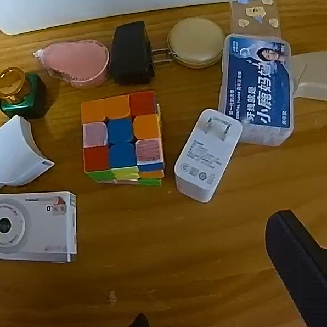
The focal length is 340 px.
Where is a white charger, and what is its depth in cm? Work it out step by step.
Position in the image: (205, 156)
Opposite edges: (185, 145), (227, 165)
Apparent span = √((227 - 185)² + (165 - 145)²) = 47 px
Actual span ≈ 3.1 cm
Depth = focal length · actual span / apparent span = 340 · 3.1 / 47 = 22.4 cm
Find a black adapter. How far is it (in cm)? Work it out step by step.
Position in the image: (131, 53)
Opposite edges: (110, 56), (151, 51)
Apparent span = √((151 - 110)² + (56 - 51)²) = 41 px
Actual span ≈ 3.7 cm
Depth = focal length · actual span / apparent span = 340 · 3.7 / 41 = 30.7 cm
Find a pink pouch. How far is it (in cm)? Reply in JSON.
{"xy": [79, 60], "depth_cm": 30.9}
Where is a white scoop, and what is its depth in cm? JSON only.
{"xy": [7, 158], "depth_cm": 27.4}
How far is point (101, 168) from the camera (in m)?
0.23
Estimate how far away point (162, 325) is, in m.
0.22
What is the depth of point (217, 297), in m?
0.23
